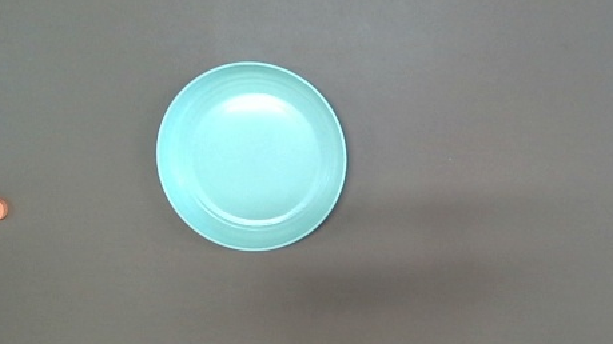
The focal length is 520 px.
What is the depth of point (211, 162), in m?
0.560
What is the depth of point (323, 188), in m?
0.556
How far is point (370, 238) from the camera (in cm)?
58.0
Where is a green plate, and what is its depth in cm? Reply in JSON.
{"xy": [253, 156], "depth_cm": 56.0}
